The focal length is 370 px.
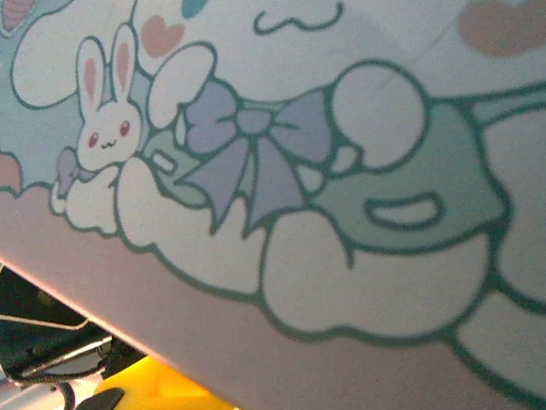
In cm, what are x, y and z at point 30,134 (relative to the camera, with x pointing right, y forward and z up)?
(-5.4, 8.2, 1.6)

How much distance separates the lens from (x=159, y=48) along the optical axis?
69 mm

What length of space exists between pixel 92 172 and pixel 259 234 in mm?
40

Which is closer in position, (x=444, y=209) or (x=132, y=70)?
(x=444, y=209)

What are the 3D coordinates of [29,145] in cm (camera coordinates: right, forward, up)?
(-5.4, 8.2, 1.3)

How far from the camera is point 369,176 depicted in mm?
53

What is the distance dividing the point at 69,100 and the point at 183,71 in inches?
1.21

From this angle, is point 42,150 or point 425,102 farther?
point 42,150

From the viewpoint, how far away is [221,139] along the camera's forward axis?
64 mm

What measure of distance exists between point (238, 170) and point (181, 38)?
2.7 centimetres

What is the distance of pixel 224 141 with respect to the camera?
0.208 ft

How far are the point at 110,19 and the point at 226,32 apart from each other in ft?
0.095

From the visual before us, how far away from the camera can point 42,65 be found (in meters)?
0.081

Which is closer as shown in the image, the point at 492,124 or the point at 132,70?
the point at 492,124

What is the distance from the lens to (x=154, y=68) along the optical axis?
0.070 meters

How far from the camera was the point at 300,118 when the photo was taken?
5.8cm

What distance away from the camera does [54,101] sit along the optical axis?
0.265 feet

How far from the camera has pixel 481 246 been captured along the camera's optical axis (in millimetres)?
46

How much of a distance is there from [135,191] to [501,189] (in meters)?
0.059

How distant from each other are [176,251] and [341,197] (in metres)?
0.029

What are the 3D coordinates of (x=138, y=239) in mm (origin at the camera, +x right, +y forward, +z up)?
(-24, 66, -6)
